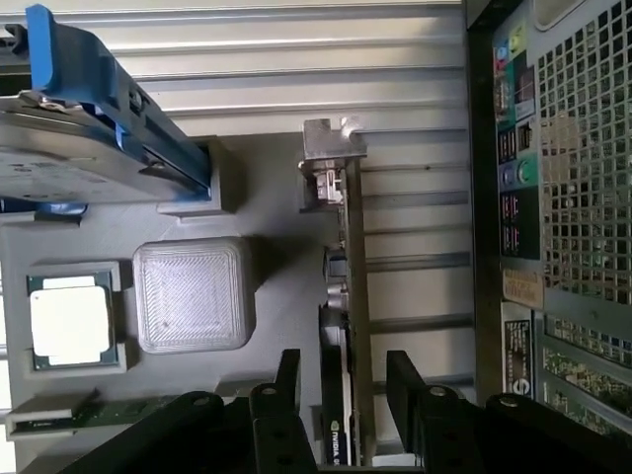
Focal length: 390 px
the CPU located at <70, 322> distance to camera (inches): 8.5
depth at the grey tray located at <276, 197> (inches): 9.3
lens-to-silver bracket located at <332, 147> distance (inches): 4.6
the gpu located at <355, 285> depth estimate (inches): 6.4
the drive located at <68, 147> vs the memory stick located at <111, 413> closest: drive
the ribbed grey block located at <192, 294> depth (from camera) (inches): 3.8
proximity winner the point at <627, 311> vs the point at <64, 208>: point at <627, 311>
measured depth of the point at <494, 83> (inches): 8.9
